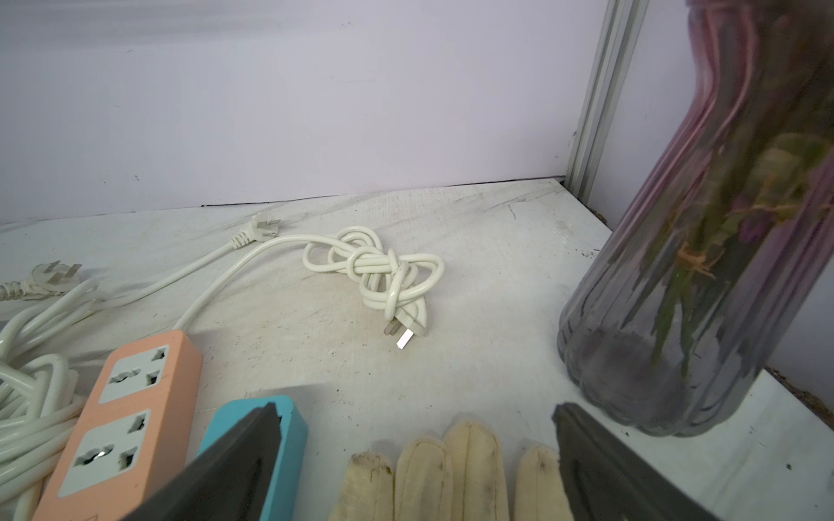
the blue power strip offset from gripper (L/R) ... left 69 mm
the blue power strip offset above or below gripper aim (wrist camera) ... down 86 mm
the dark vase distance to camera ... 156 mm
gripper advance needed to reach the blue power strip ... 17 mm
